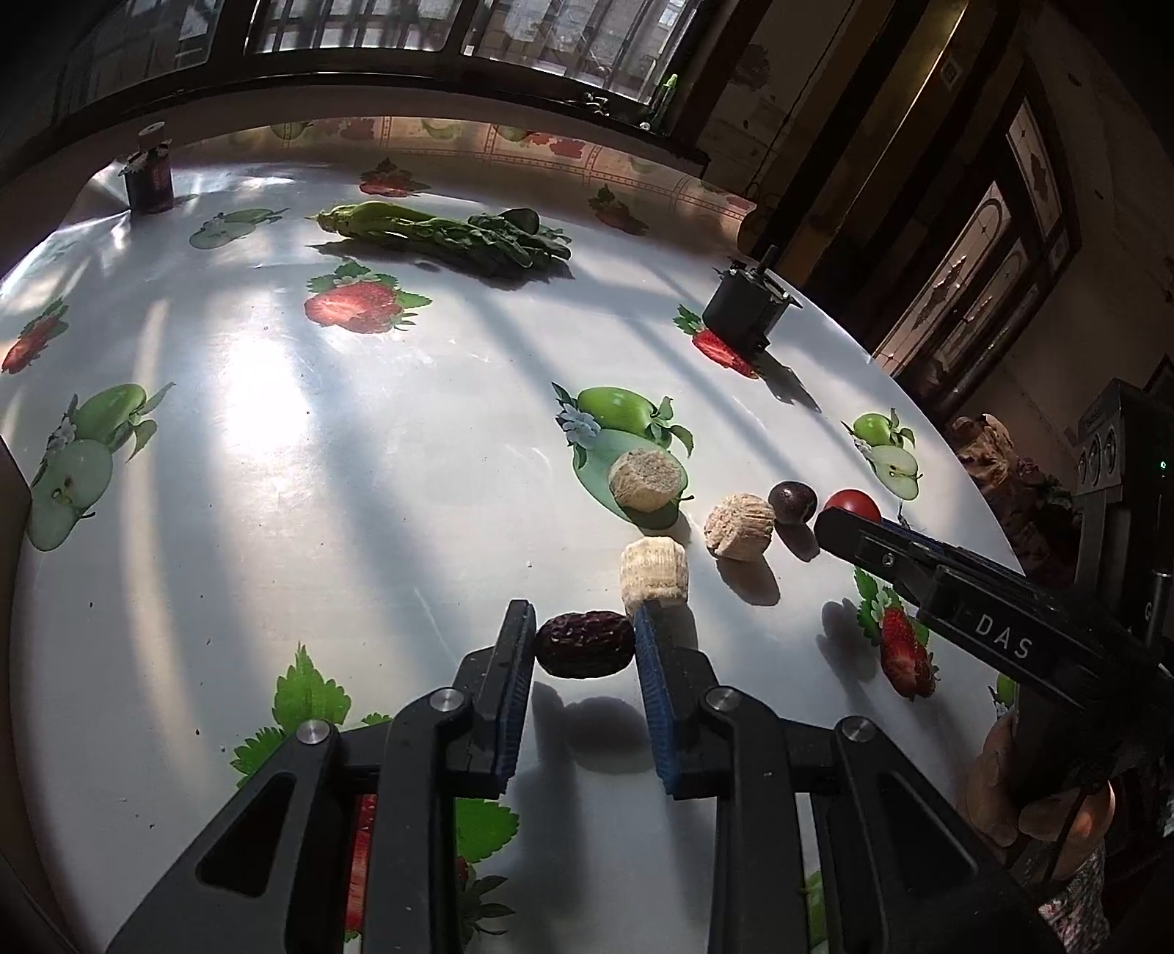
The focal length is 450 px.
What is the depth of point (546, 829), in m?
0.101
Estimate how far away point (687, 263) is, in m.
0.448
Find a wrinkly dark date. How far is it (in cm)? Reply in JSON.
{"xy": [593, 643], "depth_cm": 10.9}
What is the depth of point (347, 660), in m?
0.111
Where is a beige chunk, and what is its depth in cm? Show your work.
Position in the image: (739, 528)
Endpoints: (734, 559), (743, 494)
Span in pixels = sqrt((743 - 734)^2 + (559 - 494)^2) = 66 px
True span: about 2.7 cm
Distance from the camera = focal length * true span / span in pixels = 450 * 2.7 / 66 = 18.4 cm
